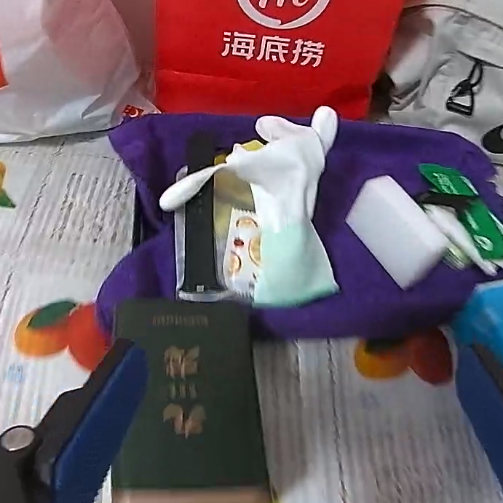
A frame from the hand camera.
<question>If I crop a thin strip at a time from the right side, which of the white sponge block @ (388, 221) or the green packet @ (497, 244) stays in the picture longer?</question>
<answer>The white sponge block.</answer>
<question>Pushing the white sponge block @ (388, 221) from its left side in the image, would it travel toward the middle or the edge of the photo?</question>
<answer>The edge.</answer>
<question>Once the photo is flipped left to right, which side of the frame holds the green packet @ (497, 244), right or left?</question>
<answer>Left.</answer>
